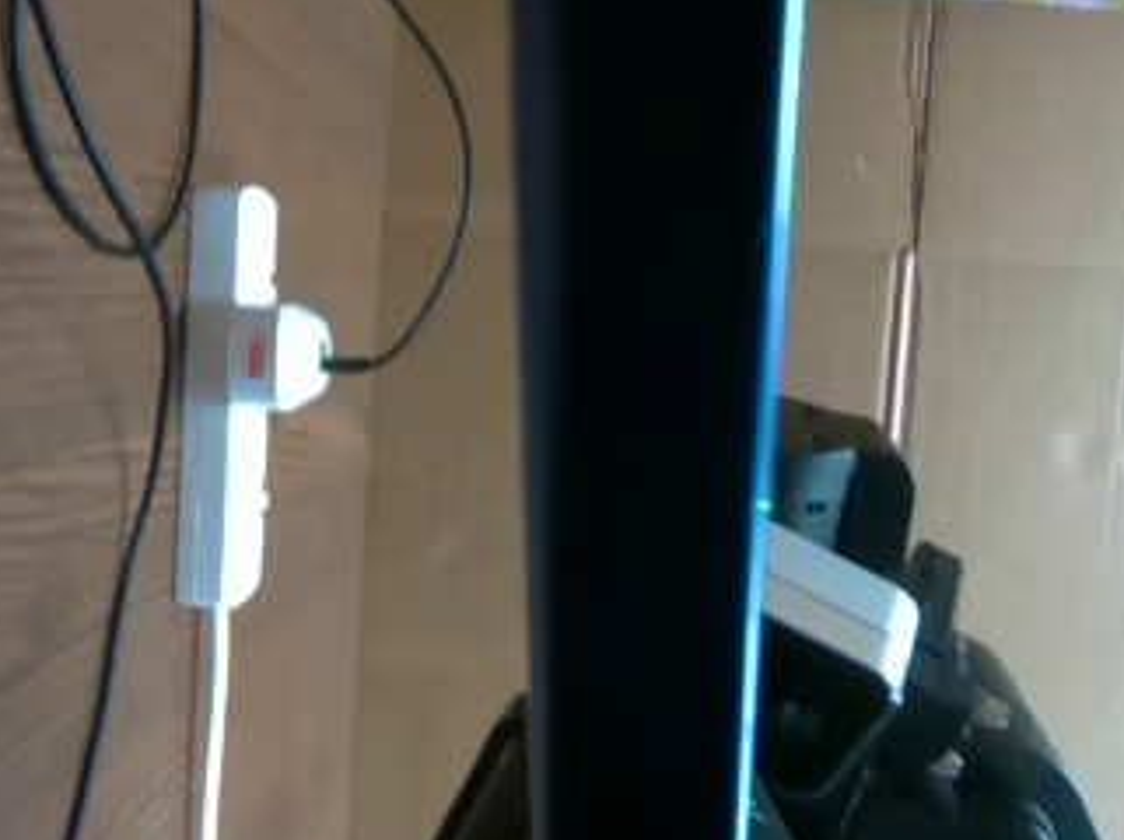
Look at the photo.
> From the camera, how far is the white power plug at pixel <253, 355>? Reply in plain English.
53.5 centimetres.
